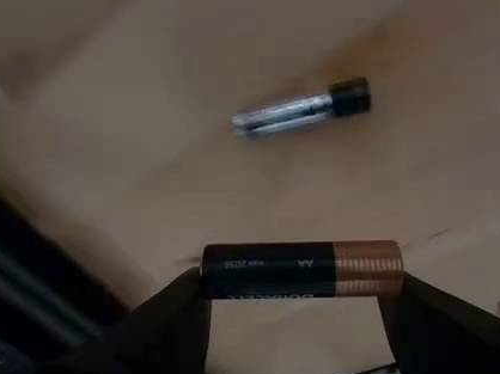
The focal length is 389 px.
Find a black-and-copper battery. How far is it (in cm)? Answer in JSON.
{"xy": [300, 270], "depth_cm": 9.0}
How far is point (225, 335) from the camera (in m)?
0.202
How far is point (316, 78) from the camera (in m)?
0.123
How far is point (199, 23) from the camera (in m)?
0.117
